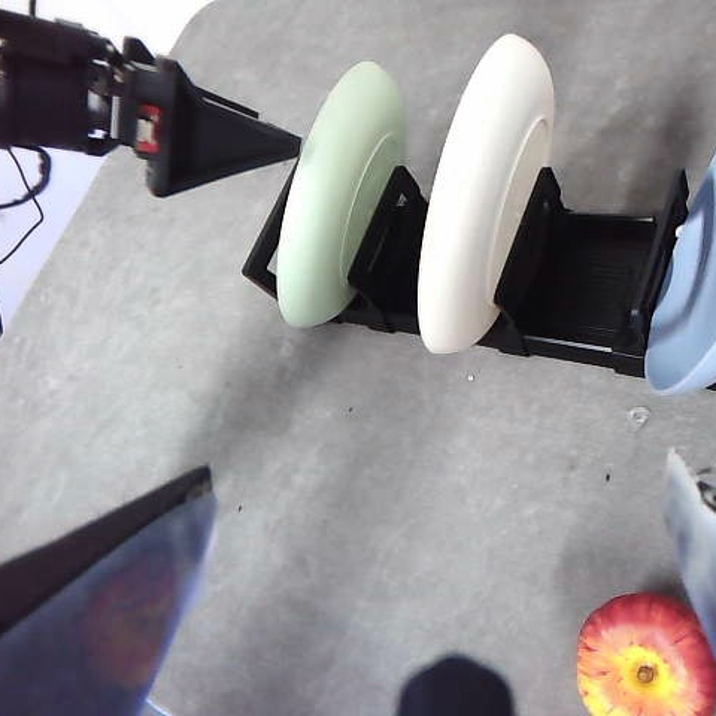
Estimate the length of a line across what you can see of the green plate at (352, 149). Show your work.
Real size ≈ 18.5 cm
Edge pixels: (289, 322), (384, 71)
Apparent size = sqrt((384 - 289)^2 + (322 - 71)^2) = 268 px
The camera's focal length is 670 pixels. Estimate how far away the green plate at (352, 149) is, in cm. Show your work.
Distance = focal length * real size / apparent size = 670 * 18.5 / 268 = 46.2 cm
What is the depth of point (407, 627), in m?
0.442
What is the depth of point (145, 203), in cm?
81.4
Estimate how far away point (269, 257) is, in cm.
56.1
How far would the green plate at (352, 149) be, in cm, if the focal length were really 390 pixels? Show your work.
Distance = focal length * real size / apparent size = 390 * 18.5 / 268 = 26.9 cm
